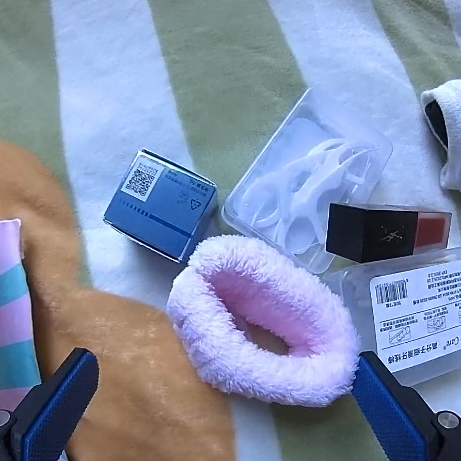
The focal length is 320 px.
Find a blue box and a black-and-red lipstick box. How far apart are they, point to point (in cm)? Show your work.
Blue box: at (160, 205), depth ≈ 11.9 cm
Black-and-red lipstick box: at (385, 231), depth ≈ 11.1 cm
Gap across the image ≈ 8.7 cm
Depth gap = 11.9 - 11.1 = 0.8 cm
Distance = √(gap across the image² + depth gap²) = √(8.7² + 0.8²) = 8.7 cm
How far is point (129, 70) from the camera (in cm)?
14.6
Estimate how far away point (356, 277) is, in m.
0.12
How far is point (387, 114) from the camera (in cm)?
14.5
